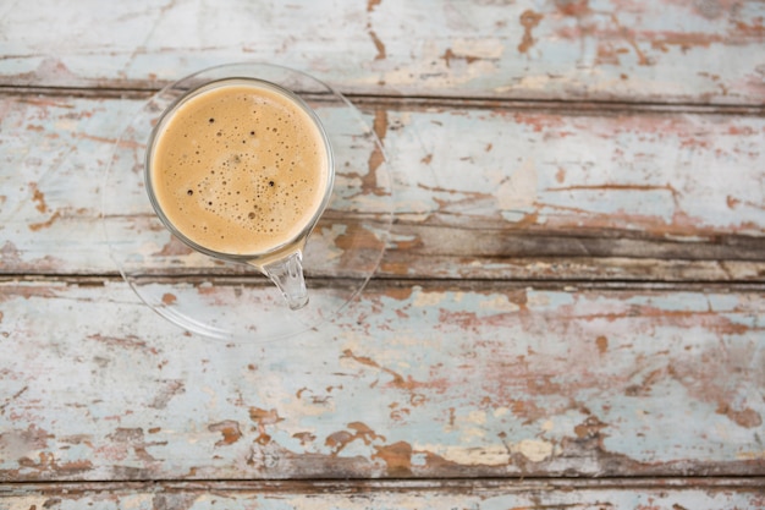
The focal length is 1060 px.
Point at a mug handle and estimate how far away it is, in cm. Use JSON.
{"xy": [289, 278], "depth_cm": 49.9}
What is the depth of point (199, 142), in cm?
49.1
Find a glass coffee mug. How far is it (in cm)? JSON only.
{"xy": [242, 176], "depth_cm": 48.7}
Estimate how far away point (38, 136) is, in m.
0.525
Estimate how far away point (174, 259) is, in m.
0.520
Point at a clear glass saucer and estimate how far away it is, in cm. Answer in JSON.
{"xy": [236, 283], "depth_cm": 51.9}
